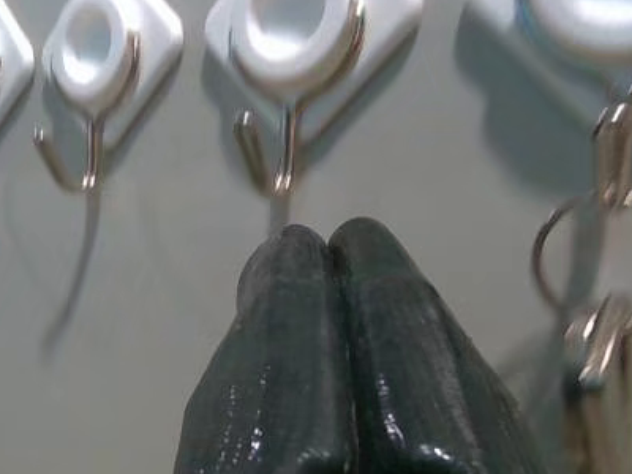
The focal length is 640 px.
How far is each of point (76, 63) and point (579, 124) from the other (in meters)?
0.129

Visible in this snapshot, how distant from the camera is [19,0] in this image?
0.185 meters

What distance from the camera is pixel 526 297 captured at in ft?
0.370

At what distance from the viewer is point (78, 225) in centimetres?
17.5

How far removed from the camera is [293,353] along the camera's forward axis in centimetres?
6.6

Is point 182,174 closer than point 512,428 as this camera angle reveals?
No

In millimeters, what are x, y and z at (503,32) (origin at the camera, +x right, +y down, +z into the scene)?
(33, -36, 114)

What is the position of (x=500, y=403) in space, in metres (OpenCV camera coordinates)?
(0.018, 0.017, 0.066)

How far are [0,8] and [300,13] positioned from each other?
11.1cm

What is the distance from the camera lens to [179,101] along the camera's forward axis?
0.506 feet

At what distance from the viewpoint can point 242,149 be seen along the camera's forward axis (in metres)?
0.144

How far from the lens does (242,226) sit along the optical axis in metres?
0.146

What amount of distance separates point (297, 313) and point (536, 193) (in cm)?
5.9

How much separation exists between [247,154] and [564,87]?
0.067m

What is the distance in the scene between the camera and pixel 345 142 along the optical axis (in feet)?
0.430

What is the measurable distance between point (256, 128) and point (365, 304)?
0.078 m

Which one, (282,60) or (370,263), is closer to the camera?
(370,263)

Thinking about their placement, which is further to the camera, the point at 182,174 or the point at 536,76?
the point at 182,174

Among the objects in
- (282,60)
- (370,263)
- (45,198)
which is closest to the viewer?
(370,263)

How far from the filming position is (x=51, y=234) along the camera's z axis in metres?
0.181

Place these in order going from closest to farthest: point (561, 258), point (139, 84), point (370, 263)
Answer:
1. point (370, 263)
2. point (561, 258)
3. point (139, 84)

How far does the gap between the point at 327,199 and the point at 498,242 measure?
3.6 centimetres

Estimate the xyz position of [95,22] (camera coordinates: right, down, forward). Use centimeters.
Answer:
(-5.9, -5.7, 16.6)
